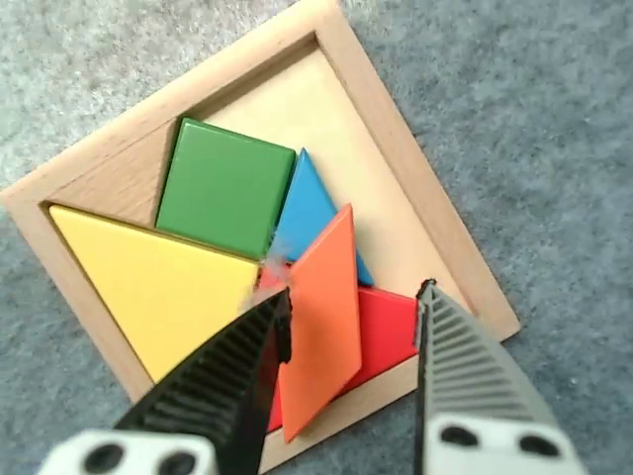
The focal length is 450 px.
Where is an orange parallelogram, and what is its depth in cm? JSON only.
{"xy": [321, 317], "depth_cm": 13.3}
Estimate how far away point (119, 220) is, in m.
0.140
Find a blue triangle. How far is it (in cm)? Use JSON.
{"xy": [308, 212], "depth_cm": 13.8}
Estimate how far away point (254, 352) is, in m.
0.103
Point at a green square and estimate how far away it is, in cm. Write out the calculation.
Location: (226, 189)
Endpoints: (168, 173), (281, 207)
Span in the image = sqrt((281 - 168)^2 + (207 - 173)^2) = 118 px
Physical span ≈ 3.6 cm
Distance = focal length * physical span / span in the image = 450 * 3.6 / 118 = 13.7 cm
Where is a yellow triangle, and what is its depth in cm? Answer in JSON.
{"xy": [159, 287], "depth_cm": 14.1}
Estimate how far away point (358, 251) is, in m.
0.146
